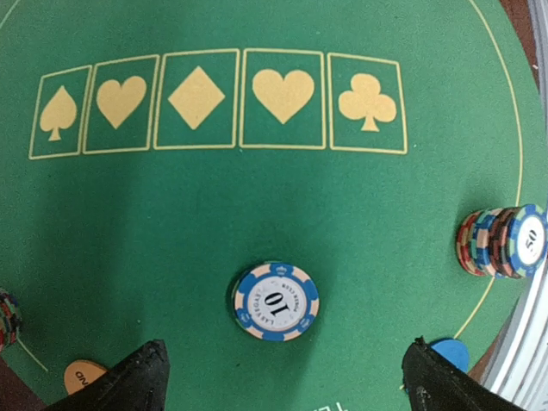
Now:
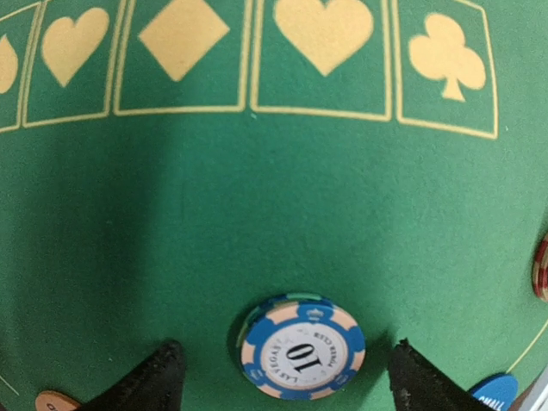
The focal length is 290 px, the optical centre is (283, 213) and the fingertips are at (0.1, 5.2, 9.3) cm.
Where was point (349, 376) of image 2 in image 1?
[309, 319]
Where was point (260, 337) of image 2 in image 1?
[247, 287]
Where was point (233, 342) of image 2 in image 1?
[229, 295]
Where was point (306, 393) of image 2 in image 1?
[280, 334]
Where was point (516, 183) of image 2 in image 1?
[428, 183]
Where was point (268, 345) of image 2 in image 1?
[252, 294]
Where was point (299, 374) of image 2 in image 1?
[274, 317]
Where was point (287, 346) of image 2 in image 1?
[264, 294]
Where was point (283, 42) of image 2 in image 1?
[257, 104]
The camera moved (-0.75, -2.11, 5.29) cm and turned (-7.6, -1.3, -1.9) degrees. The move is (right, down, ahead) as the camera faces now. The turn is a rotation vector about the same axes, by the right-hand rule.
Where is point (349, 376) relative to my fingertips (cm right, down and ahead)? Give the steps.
Same point in image 1: (309, 319)
Lens distortion: too large to triangulate
Depth ≈ 8.7 cm
Right of the camera ≈ 2.2 cm
Down from the camera ≈ 5.5 cm
From the fingertips = (right, down, depth) - fingertips = (2.2, 5.5, 8.7) - (0.1, 5.2, 9.3) = (2.1, 0.3, -0.6) cm
Would the fingertips close on that exact spot? maybe
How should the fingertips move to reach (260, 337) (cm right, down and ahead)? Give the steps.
Same point in image 1: (247, 287)
Lens distortion: small
Corrected for the turn = (247, 287) rotated by (7.6, 1.3, 1.9) degrees = (253, 246)
Disparity in y = 246 - 337 = -91 px
Pixels from centre = 246 - 213 = 33 px
Depth = (focal length × move down - pixels from centre × move ahead) / disparity = (290 × (-2.11) - 33 × 5.29) / (-91) = (-611.9 - 174.57) / (-91) = -786.47 / (-91) = 8.6 cm
Right of the camera ≈ -0.7 cm
Down from the camera ≈ 3.9 cm
From the fingertips = (right, down, depth) - fingertips = (-0.7, 3.9, 8.6) - (0.1, 5.2, 9.3) = (-0.8, -1.3, -0.7) cm
Would the fingertips close on that exact spot? maybe
